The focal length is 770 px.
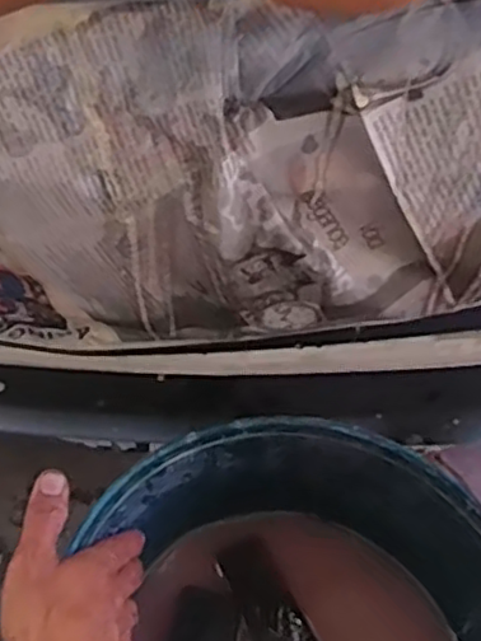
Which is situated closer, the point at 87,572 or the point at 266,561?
the point at 87,572

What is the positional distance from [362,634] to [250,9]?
461 millimetres

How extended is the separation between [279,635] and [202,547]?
0.092m

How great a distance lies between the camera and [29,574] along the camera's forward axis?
0.446 meters

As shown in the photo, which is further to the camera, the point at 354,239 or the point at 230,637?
the point at 230,637

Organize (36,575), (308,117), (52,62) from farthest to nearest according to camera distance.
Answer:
(36,575)
(308,117)
(52,62)

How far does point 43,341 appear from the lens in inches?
23.75

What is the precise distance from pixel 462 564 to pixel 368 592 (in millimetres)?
74

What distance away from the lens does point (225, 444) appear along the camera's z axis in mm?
566

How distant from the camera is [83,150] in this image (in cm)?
36.7

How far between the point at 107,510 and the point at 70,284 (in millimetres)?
161

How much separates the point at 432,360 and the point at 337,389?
0.084m

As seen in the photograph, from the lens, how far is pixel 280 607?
62.4cm

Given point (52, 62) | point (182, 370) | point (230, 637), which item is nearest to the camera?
point (52, 62)

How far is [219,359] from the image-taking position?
0.693m

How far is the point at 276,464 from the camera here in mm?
598

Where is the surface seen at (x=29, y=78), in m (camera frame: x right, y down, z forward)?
(-0.094, -0.108, 0.341)

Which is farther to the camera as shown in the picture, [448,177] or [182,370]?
[182,370]

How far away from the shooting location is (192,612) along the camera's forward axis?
61.4cm

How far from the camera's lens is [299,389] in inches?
27.15

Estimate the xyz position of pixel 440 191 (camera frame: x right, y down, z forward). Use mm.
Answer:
(102, -66, 419)

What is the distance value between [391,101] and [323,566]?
0.394m

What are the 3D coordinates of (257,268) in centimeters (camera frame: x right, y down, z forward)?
(0.9, -2.9, 44.5)
